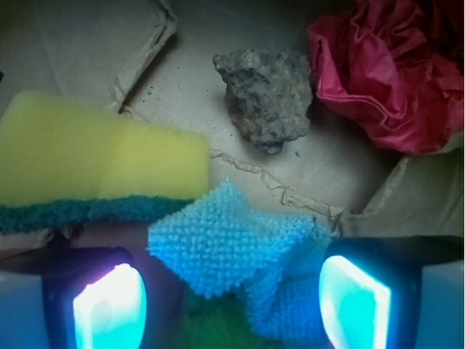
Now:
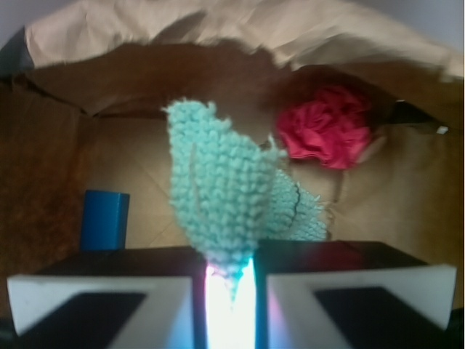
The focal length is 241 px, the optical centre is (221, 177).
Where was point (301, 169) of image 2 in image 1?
[316, 140]
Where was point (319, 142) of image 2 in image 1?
[390, 77]
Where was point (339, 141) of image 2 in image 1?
[427, 90]
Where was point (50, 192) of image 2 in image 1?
out of view
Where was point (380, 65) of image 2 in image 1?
out of view
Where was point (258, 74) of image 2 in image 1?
out of view
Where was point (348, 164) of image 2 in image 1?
[426, 142]
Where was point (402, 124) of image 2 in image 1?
out of view
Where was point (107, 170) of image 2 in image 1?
out of view
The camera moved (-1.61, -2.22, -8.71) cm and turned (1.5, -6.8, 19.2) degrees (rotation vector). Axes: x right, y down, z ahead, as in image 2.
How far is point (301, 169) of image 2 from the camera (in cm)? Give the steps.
Same point in image 1: (316, 140)
Lens distortion: small
With the camera's turn undone = (316, 140) rotated by (-1.5, 6.8, -19.2) degrees = (332, 109)
Shift in y = 109 - 169 = -60 px
Pixels from centre = 109 - 177 = -68 px
Depth = (focal length * move down - pixels from centre * move ahead) / shift = (241 * (-2.22) - (-68) * (-8.71)) / (-60) = (-535.02 - 592.28) / (-60) = -1127.3 / (-60) = 18.8 cm
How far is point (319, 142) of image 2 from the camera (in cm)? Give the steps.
Same point in image 1: (390, 77)
Lens distortion: too large to triangulate
Depth ≈ 14.9 cm
